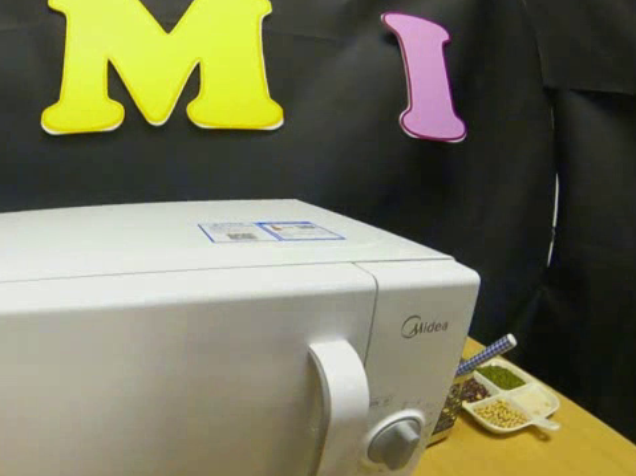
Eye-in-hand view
Comparing how far the white microwave located at column 76, row 394 and point column 304, row 219 are from the camera, the nearer is the white microwave located at column 76, row 394.
Point column 57, row 173 sits 506 millimetres from the camera.
The estimated depth of point column 384, row 166 from the camera is 730 millimetres.
Comparing point column 215, row 470 and point column 396, row 200, the more distant object is point column 396, row 200.
In camera coordinates, point column 11, row 20 has a depth of 439 millimetres.
The range from the camera to point column 377, row 117 is 714 millimetres.
